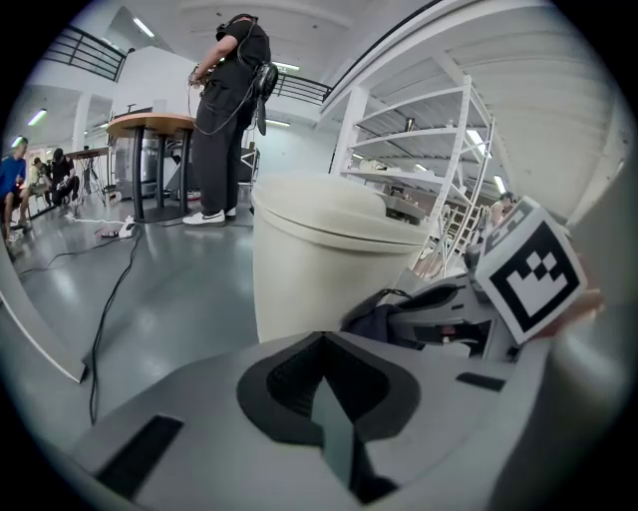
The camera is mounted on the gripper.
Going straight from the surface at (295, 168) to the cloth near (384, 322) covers 237.7 inches.
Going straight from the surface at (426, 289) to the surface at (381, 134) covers 119.1 inches.
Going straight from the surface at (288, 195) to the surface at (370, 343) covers 4.6 inches.
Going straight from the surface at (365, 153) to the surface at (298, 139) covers 146.9 inches.
